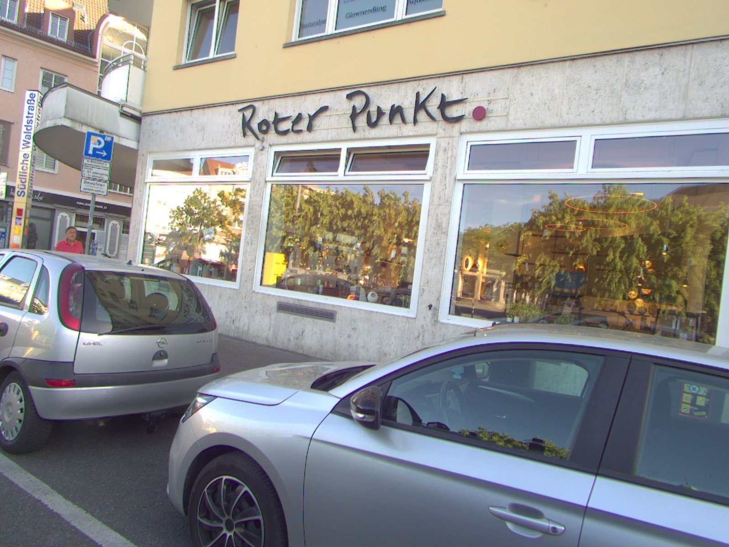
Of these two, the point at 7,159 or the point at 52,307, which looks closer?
the point at 52,307

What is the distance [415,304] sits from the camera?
6672 millimetres

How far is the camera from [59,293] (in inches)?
128

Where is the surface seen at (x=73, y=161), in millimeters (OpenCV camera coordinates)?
(-8228, -3054, 12693)

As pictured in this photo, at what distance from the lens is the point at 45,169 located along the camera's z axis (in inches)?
927

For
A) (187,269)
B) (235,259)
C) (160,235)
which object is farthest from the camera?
(160,235)

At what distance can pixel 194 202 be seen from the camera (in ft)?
36.9

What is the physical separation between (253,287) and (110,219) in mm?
21296

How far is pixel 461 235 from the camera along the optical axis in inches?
263

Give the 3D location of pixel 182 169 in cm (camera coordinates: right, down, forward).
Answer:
(-445, -245, 1103)

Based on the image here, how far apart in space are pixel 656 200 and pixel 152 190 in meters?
9.72

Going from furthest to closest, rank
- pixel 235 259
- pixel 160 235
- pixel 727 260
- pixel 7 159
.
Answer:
pixel 7 159 → pixel 160 235 → pixel 235 259 → pixel 727 260

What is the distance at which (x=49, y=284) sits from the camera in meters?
3.26

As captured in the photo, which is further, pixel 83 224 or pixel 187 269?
pixel 83 224

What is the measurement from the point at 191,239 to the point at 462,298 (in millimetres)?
6453

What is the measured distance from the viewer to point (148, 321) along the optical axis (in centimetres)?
366

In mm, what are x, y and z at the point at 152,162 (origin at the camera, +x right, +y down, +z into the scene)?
(-4712, -2378, 10019)

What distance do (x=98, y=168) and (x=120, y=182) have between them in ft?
29.3

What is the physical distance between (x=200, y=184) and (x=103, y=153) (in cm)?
194

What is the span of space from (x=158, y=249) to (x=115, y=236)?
1812 cm

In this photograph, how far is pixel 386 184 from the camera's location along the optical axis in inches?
276

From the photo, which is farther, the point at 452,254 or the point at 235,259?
the point at 235,259

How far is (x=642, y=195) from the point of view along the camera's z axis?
5768 mm
